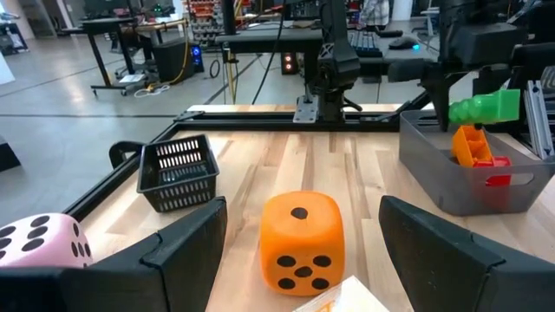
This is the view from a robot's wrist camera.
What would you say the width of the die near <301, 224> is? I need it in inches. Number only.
3.0
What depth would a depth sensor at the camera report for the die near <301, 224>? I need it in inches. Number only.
10.5
